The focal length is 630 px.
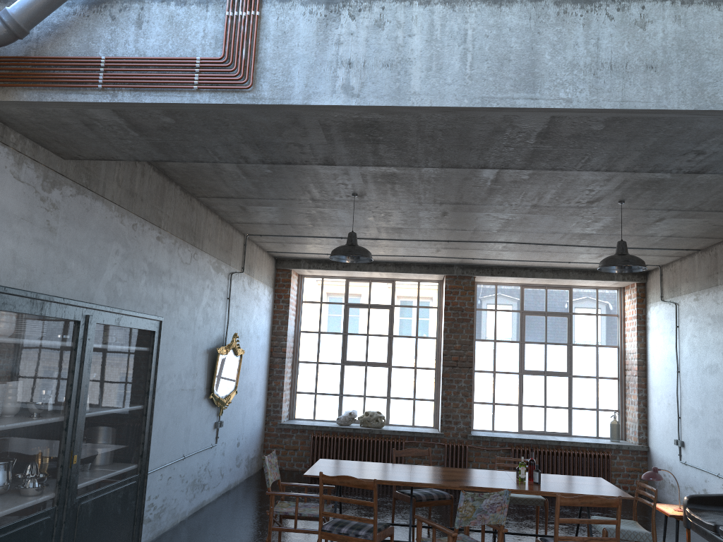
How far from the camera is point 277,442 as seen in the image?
11.5 m

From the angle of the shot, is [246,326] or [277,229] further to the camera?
[246,326]

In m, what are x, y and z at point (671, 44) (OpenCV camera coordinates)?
(1.69, -1.24, 3.41)

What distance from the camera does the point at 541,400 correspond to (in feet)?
39.2

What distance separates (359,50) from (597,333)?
992cm

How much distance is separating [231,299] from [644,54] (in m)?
6.94

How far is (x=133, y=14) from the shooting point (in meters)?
3.73

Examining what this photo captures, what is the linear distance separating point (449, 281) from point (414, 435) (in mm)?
2862

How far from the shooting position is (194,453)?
7.85m

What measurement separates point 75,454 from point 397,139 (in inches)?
114

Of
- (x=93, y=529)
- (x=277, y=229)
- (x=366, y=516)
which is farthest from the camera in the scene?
(x=277, y=229)

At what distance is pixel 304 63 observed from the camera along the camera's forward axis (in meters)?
3.58

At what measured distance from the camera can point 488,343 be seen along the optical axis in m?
12.2

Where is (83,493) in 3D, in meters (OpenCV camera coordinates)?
(-1.87, 1.50, 4.21)

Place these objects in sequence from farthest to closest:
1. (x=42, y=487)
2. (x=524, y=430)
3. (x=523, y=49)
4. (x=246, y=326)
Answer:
1. (x=524, y=430)
2. (x=246, y=326)
3. (x=42, y=487)
4. (x=523, y=49)

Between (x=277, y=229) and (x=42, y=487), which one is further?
(x=277, y=229)

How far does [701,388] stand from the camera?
8.95 meters

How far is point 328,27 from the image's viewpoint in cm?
360

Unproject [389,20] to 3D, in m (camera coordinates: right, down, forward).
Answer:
(0.16, -1.43, 3.58)

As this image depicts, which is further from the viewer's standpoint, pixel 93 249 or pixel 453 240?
pixel 453 240

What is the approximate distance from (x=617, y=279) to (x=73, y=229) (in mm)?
9403

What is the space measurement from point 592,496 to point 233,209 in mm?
5365

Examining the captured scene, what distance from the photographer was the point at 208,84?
11.9ft
